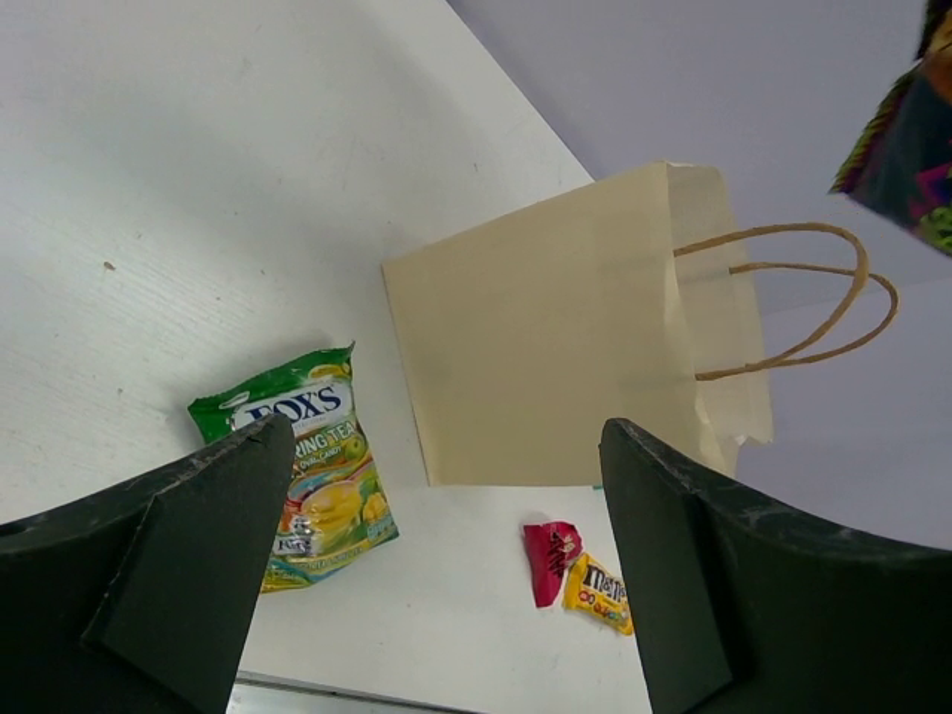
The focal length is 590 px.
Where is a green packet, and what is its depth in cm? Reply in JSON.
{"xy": [335, 516], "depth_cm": 41.2}
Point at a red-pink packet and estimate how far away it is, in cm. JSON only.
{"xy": [554, 543], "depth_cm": 60.4}
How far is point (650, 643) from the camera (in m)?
0.109
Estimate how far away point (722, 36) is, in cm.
65.2
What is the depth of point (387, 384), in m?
0.517
